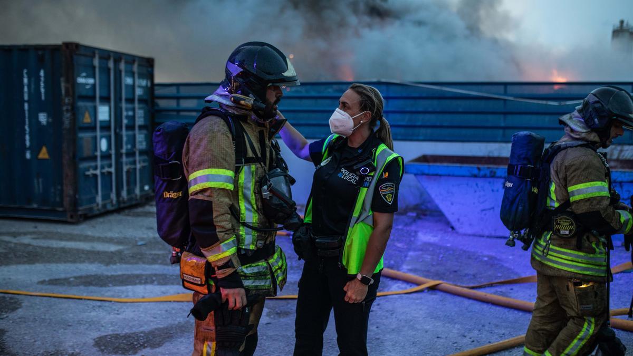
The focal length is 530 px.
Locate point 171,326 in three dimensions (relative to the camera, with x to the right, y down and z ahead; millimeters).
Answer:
(-1110, 1132, 4016)

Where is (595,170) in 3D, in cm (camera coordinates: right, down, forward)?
(148, -4, 278)

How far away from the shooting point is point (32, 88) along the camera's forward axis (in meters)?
7.25

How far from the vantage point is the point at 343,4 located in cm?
1312

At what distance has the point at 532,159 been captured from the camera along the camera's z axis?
3.05 metres

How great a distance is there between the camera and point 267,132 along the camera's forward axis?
8.77 ft

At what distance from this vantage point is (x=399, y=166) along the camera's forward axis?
8.90 feet

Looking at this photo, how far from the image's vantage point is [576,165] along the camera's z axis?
2.81m

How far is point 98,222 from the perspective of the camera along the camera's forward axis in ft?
24.3

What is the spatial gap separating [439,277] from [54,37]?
9842 millimetres

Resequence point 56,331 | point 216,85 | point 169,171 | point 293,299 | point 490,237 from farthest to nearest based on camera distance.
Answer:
1. point 216,85
2. point 490,237
3. point 293,299
4. point 56,331
5. point 169,171

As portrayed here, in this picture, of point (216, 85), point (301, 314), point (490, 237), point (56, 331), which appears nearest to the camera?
point (301, 314)

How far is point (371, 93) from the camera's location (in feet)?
9.20

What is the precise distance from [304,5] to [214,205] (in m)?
11.7

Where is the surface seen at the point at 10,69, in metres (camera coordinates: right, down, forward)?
(-4.24, -1.51, 7.29)

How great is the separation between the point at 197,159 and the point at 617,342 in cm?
247

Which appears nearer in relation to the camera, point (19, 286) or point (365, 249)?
point (365, 249)

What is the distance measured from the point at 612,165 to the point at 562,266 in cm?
455

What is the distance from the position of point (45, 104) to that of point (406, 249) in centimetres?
525

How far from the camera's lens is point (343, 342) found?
2.72m

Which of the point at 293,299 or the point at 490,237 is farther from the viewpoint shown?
the point at 490,237

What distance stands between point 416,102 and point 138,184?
464cm

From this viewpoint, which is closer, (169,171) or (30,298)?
(169,171)
